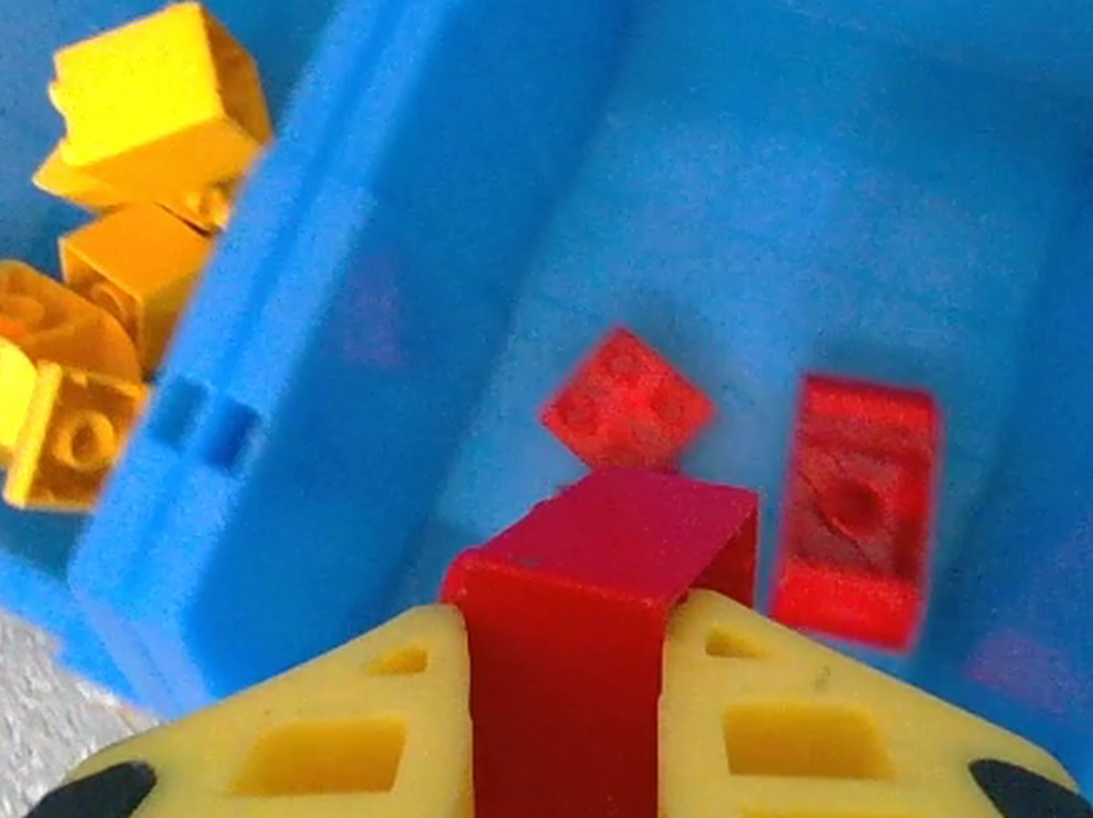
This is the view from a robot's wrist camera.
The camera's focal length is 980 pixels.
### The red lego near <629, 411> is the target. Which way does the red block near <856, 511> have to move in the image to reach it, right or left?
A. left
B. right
A.

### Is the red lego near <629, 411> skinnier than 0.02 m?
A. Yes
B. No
B.

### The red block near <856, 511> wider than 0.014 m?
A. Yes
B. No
A.

